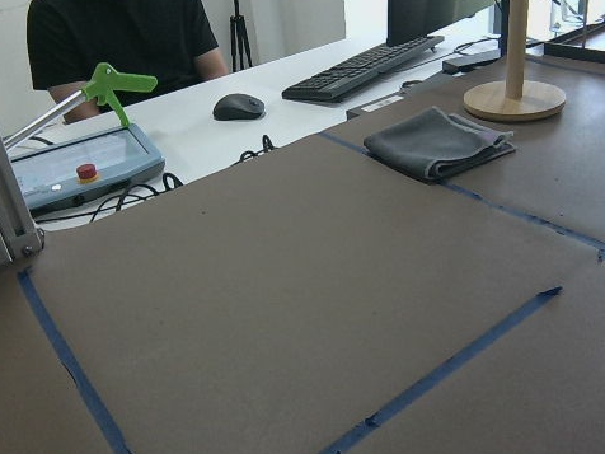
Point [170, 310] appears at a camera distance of 48.9 cm.
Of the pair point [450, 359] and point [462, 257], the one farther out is point [462, 257].
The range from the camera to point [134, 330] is 47.3 cm.
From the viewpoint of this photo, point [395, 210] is 59.3 cm away.
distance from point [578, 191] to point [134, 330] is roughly 43.8 cm
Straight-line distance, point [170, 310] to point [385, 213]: 23.2 cm.
